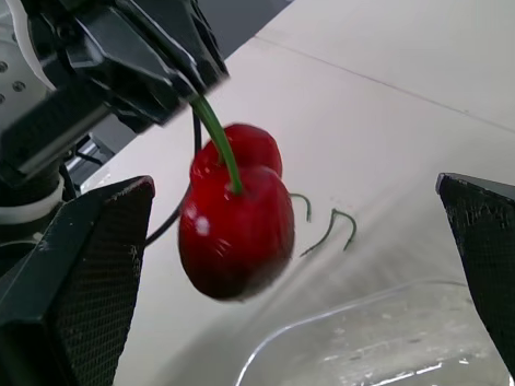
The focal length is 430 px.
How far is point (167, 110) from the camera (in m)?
0.105
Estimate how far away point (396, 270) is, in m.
0.289
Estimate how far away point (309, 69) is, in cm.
53.8
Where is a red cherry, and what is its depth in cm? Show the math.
Pixel: (235, 237)
Edge pixels: (179, 238), (293, 229)
Size in pixels = √((293 − 179)² + (238 − 229)²) = 114 px
Physical size ≈ 2.8 cm
Distance = focal length × physical size ÷ size in pixels = 430 × 2.8 ÷ 114 = 10.6 cm
